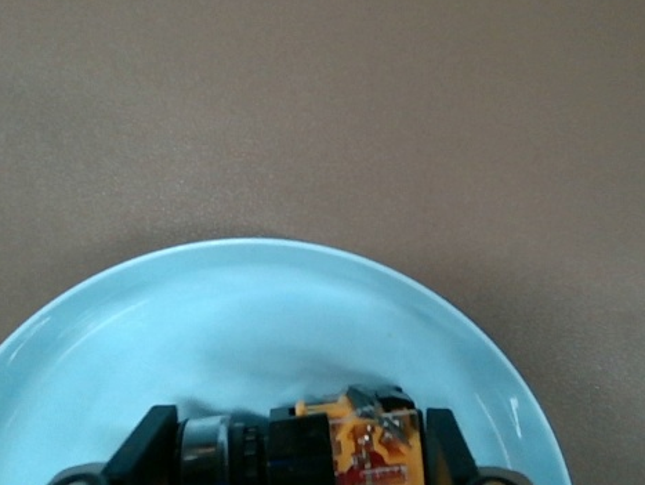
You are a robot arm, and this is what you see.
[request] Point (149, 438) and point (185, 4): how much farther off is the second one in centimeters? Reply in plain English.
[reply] By about 3.2cm.
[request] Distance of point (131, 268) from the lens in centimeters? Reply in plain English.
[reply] Somewhere near 15.1cm.
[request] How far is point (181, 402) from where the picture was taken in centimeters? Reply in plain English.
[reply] I'd estimate 15.9cm.
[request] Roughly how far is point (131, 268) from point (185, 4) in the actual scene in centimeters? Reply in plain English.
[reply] approx 8.4cm
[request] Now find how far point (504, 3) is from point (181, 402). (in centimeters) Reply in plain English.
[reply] Somewhere around 16.1cm.
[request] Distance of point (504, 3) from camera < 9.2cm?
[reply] No.
